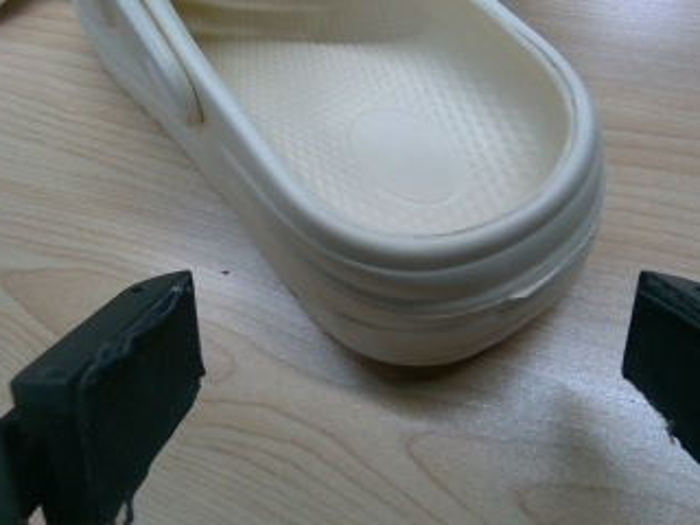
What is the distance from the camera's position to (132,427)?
0.228ft

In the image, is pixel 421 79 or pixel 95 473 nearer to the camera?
pixel 95 473

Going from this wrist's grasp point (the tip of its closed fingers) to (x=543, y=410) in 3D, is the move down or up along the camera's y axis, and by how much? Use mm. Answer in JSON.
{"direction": "down", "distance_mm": 32}

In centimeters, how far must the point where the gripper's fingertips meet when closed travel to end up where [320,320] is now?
3.4

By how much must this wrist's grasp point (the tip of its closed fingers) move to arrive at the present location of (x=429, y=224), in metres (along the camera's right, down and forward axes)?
(0.006, -0.016, 0.001)

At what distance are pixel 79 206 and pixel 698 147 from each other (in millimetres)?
221

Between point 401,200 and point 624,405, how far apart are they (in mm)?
77

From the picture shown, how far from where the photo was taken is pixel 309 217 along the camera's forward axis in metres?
0.098

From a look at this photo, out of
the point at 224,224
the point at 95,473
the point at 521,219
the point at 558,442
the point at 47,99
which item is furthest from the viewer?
the point at 47,99

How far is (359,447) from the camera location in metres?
0.124

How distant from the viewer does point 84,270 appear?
6.72 inches

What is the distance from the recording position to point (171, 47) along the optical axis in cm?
12.0

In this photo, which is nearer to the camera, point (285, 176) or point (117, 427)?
point (117, 427)

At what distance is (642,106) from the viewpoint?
6.34 inches

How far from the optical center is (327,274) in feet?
0.345

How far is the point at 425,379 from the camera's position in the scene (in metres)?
0.130

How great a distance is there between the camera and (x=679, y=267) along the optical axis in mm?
131

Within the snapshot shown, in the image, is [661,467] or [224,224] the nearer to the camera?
[661,467]

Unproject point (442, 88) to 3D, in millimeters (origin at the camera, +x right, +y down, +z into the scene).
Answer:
(27, -50, 137)

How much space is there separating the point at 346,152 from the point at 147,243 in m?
0.083

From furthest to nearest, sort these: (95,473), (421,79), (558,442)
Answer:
1. (421,79)
2. (558,442)
3. (95,473)

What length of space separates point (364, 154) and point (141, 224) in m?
0.093

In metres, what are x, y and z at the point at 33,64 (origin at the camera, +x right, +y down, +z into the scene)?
(-0.159, -0.100, 0.245)

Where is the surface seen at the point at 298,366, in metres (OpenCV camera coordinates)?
(-0.015, 0.030, 0.139)

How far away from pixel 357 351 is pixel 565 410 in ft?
0.182

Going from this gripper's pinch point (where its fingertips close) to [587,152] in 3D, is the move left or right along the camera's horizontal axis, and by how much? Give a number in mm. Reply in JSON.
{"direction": "right", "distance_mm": 35}

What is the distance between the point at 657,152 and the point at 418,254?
0.367 ft
